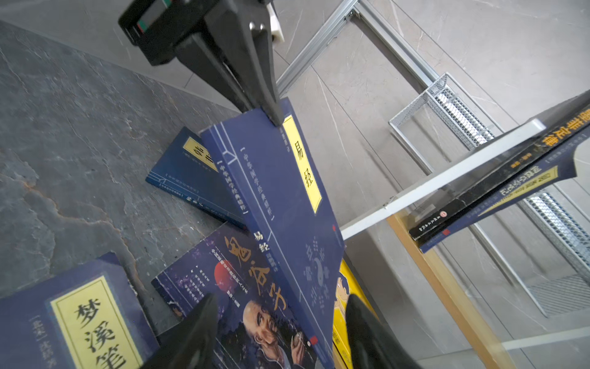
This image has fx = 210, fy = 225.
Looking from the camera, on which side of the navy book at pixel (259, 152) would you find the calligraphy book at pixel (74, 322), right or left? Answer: left
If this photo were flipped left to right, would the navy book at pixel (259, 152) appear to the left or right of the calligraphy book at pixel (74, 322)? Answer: left
